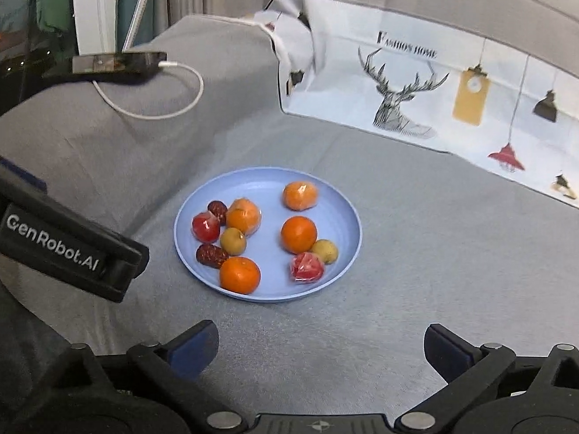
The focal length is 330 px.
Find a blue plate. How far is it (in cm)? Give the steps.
Location: (342, 217)
Endpoints: (173, 235), (362, 235)
Apparent size = 362 − 173 = 189 px
Real size ≈ 20.1 cm
Depth = focal length × real size ÷ apparent size = 330 × 20.1 ÷ 189 = 35.1 cm
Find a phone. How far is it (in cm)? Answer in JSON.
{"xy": [118, 63], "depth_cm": 29.0}
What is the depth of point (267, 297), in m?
0.306
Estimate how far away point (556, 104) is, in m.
0.516
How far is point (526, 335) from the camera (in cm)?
30.6
